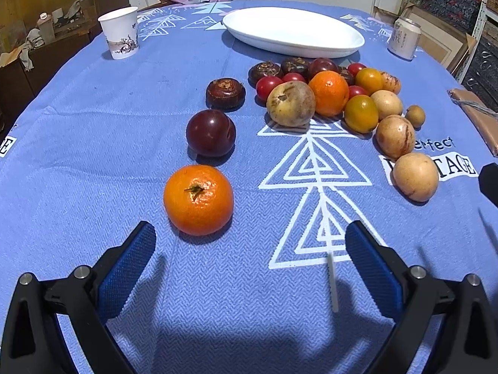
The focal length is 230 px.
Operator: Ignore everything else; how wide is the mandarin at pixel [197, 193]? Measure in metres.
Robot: 0.042 metres.
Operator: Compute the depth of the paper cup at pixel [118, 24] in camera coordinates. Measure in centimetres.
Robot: 28.4 centimetres.
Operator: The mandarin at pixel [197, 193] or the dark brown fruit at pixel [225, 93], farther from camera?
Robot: The dark brown fruit.
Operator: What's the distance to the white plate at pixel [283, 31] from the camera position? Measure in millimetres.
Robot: 403 millimetres.
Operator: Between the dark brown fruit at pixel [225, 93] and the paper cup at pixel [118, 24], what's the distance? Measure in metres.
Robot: 0.250 metres.
